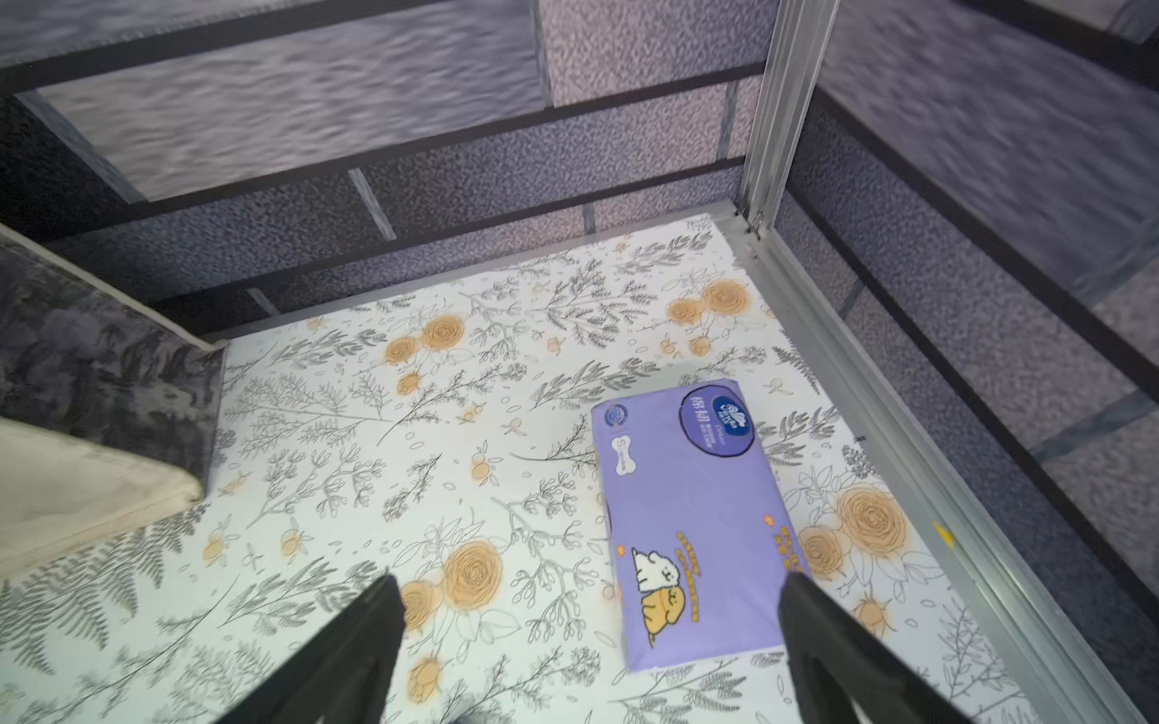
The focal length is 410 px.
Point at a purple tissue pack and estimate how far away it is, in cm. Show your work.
Location: (696, 521)
Edge pixels: (608, 537), (786, 508)
Size in pixels = sqrt((786 - 608)^2 + (537 - 508)^2) = 180 px
Real size: about 9.4 cm
Distance from the camera = focal length * real size / size in pixels = 410 * 9.4 / 180 = 21.4 cm
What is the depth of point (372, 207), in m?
0.390
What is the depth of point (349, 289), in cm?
44.5
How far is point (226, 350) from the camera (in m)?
0.388
